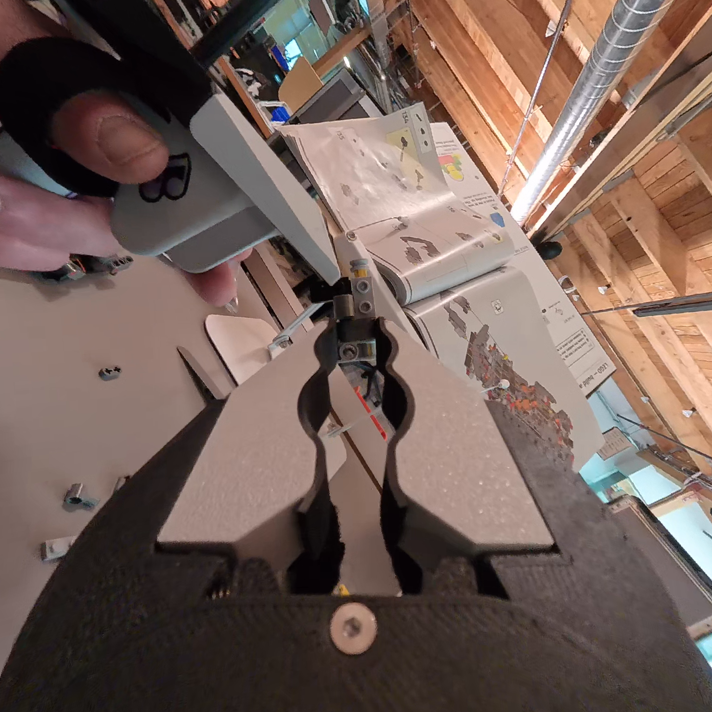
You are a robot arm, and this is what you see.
> How much distance separates the camera from the yellow axle @ (362, 274) in mm?
148
> From the spot at pixel (636, 36), how far is the yellow axle @ (362, 274) in mm?
3076
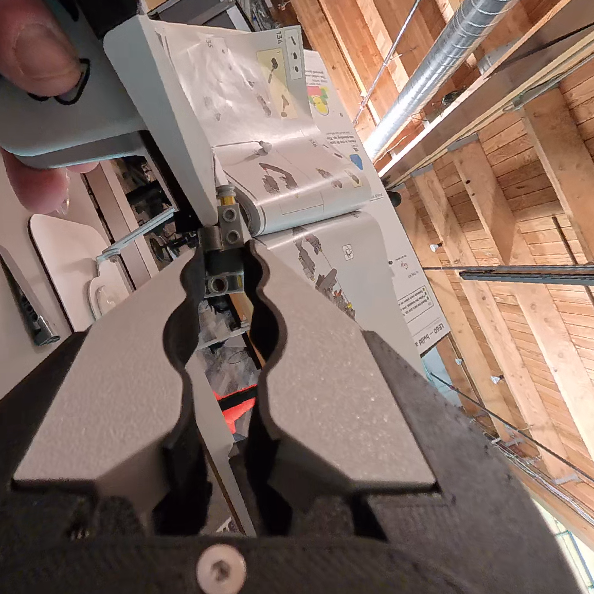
> How much distance separates the camera from the lighter grey block @ (231, 225) in mm?
144
> From the lighter grey block @ (231, 225), how far is the spot at pixel (247, 443) in mm?
585
